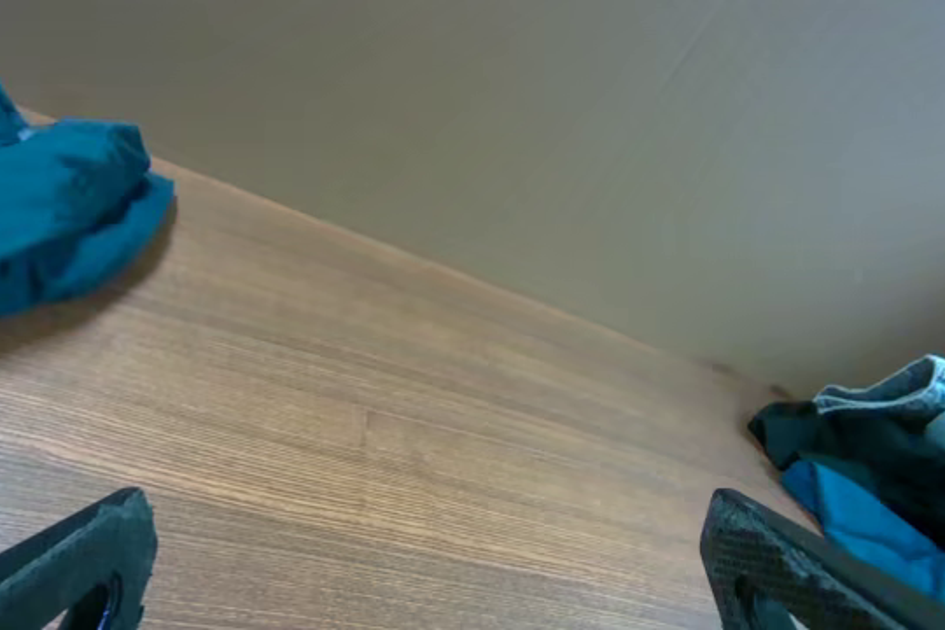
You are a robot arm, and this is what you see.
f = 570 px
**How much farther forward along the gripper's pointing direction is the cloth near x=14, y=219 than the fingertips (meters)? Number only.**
0.21

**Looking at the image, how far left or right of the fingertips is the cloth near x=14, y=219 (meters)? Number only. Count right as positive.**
-0.22

